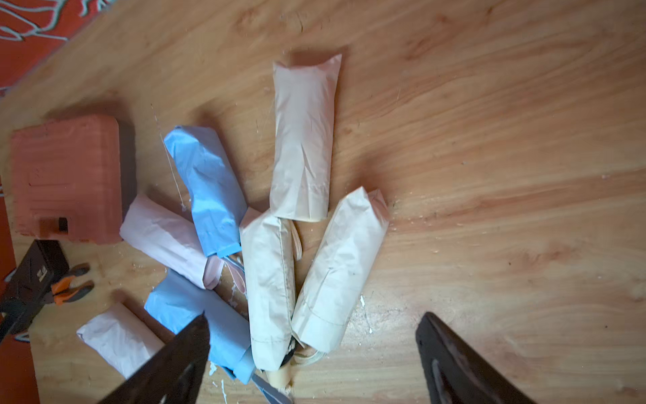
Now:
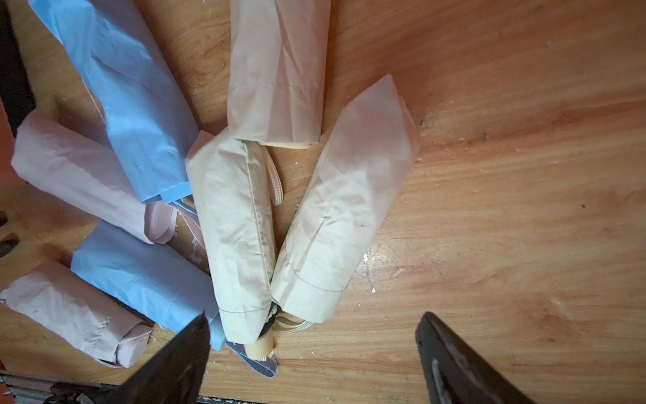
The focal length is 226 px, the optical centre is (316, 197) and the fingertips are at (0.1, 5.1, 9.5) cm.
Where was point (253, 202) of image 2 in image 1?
[282, 257]
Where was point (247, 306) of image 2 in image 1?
[274, 337]
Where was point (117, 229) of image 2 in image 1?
[181, 277]
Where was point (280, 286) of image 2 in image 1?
[299, 320]
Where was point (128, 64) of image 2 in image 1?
[212, 170]
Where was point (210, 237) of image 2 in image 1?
[252, 281]
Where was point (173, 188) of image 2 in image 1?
[229, 247]
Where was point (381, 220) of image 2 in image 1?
[367, 270]
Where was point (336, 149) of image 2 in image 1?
[336, 224]
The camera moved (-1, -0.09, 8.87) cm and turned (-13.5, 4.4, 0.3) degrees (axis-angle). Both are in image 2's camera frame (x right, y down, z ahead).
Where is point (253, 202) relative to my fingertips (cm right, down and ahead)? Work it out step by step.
Same point in image 1: (282, 257)
Lens distortion: small
Without the rotation = (282, 257) rotated by (13.5, -4.4, -0.3) degrees = (266, 203)
Shift in x = 266 - 253 = 13 px
Pixels from centre = 266 - 316 = -50 px
Depth = (focal length · move right - pixels from centre · move ahead) / shift = (226 · (-1) - (-50) · 8.87) / 13 = (-226 - (-443.5)) / 13 = 217.5 / 13 = 16.7 cm
Right of the camera = (x - centre x) · depth / focal length = (253 - 316) · 16.7 / 226 = -4.7 cm
Down from the camera = (y - centre y) · depth / focal length = (202 - 197) · 16.7 / 226 = 0.4 cm
From the fingertips = (right, down, depth) - fingertips = (-4.7, 0.4, 16.7) - (0.1, 5.1, 9.5) = (-4.8, -4.7, 7.2) cm
If I closed now, would that point be between the fingertips? no
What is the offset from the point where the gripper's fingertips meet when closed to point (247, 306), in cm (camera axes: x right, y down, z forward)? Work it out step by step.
Same point in image 1: (274, 337)
Lens distortion: small, but non-square pixels can throw off triangulation
Depth by eye ≈ 19.0 cm
Right of the camera ≈ -5.8 cm
Down from the camera ≈ 8.6 cm
From the fingertips = (right, down, depth) - fingertips = (-5.8, 8.6, 19.0) - (0.1, 5.1, 9.5) = (-5.9, 3.5, 9.5) cm
If I closed now, would that point be between the fingertips? no
